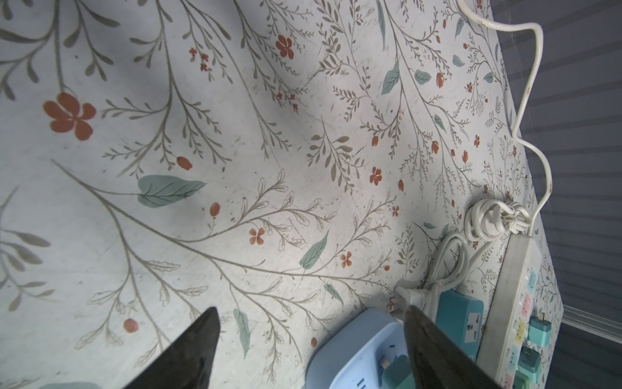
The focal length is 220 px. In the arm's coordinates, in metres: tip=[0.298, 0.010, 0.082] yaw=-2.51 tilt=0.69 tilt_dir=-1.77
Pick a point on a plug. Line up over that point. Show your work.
Plug: at (397, 370)
Spot straight below the gripper: (256, 269)
Offset right in the image ≈ 0.094 m
Offset up in the image ≈ -0.077 m
Image right, in the arm's axes = (cos(yaw), sin(yaw)) = (cos(-2.51), sin(-2.51)) = (-0.807, -0.590)
Image up, in the arm's axes = (-sin(yaw), cos(yaw)) = (0.590, -0.807)
Move = offset right * image right + offset up * image up = 0.094 * (-0.807, -0.590) + (-0.077) * (0.590, -0.807) = (-0.121, 0.007) m
Target = tip + move = (0.298, 0.010) + (-0.121, 0.007) = (0.177, 0.017) m
Distance to move = sqrt((-0.121)^2 + 0.007^2) = 0.121 m
Lined up to begin with (within 0.02 m)? 0.121 >= 0.02, so no
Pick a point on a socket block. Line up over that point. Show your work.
Socket block: at (460, 323)
Spot straight below the gripper: (256, 269)
Offset right in the image ≈ 0.242 m
Offset up in the image ≈ -0.099 m
Image right, in the arm's axes = (cos(yaw), sin(yaw)) = (cos(-2.51), sin(-2.51)) = (-0.807, -0.590)
Image up, in the arm's axes = (-sin(yaw), cos(yaw)) = (0.590, -0.807)
Move = offset right * image right + offset up * image up = 0.242 * (-0.807, -0.590) + (-0.099) * (0.590, -0.807) = (-0.254, -0.063) m
Target = tip + move = (0.298, 0.010) + (-0.254, -0.063) = (0.044, -0.053) m
Distance to move = sqrt((-0.254)^2 + (-0.063)^2) = 0.262 m
Lined up to begin with (within 0.02 m)? 0.262 >= 0.02, so no
